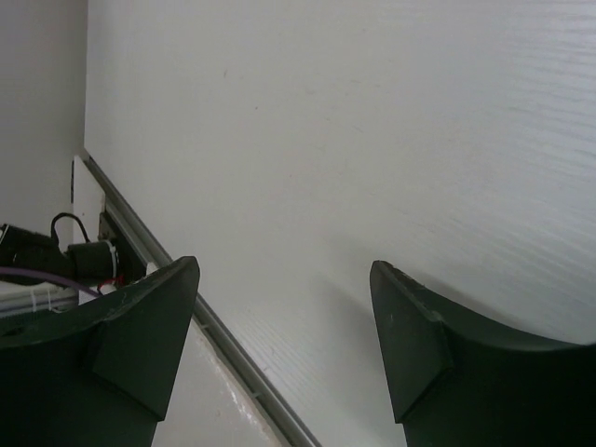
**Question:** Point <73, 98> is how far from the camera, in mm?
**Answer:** 647 mm

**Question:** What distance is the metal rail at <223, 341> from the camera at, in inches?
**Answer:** 13 in

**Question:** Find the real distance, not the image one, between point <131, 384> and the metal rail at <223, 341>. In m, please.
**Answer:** 0.25 m

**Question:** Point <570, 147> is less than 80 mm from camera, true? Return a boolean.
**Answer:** false

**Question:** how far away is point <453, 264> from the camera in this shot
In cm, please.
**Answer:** 16 cm

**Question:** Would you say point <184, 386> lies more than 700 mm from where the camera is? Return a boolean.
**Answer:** false

